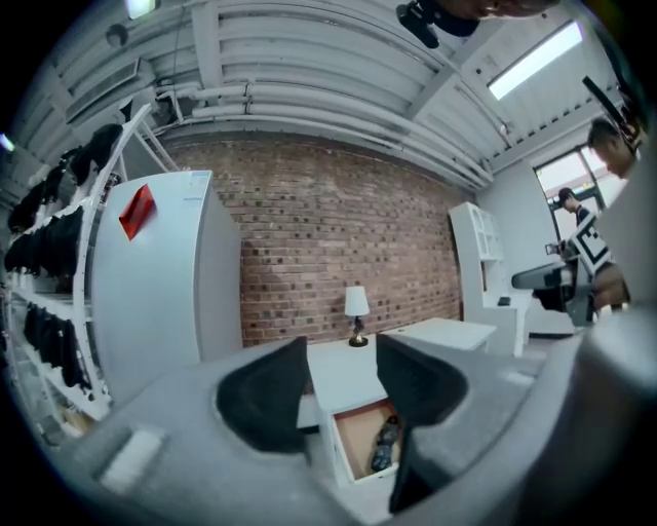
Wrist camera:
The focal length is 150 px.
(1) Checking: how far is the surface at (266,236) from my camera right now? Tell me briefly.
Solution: Measured from the camera, the surface at (266,236) is 38.7 inches away.
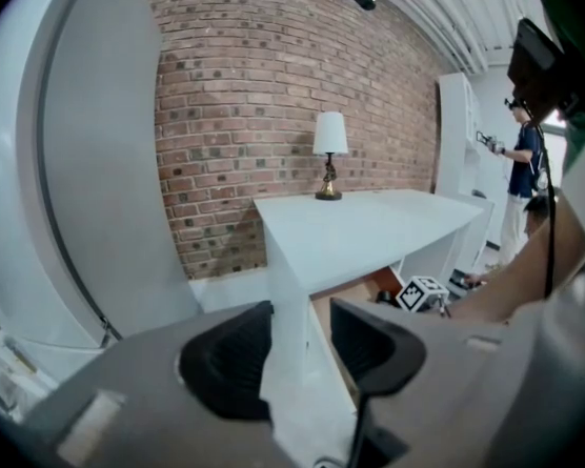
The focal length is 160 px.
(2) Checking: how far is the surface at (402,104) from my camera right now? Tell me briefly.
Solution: Measured from the camera, the surface at (402,104) is 31.1 inches away.
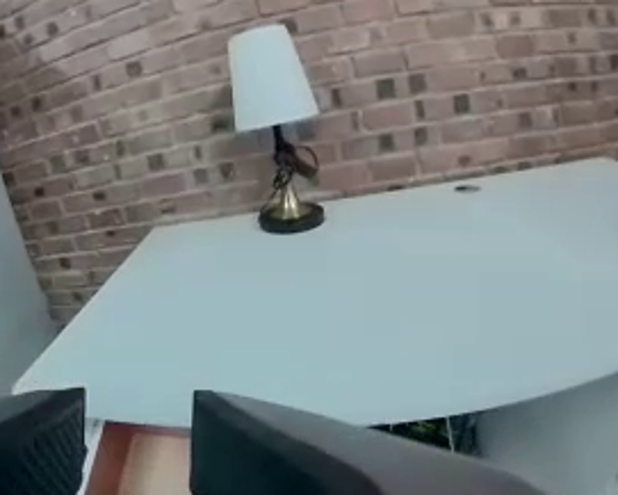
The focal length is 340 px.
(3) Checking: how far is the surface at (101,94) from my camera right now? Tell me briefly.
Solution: Measured from the camera, the surface at (101,94) is 26.5 inches away.
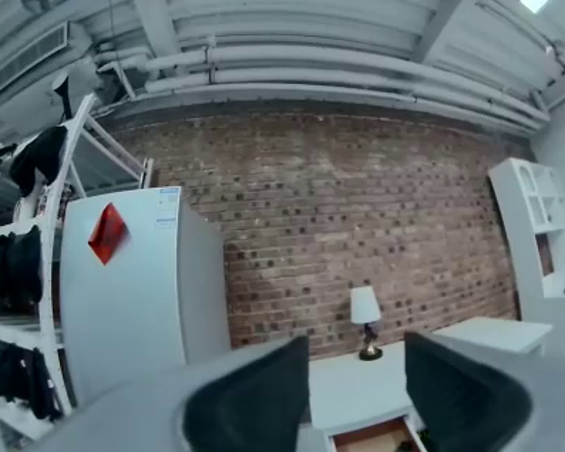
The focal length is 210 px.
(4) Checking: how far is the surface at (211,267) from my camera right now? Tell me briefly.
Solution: Measured from the camera, the surface at (211,267) is 38.2 inches away.
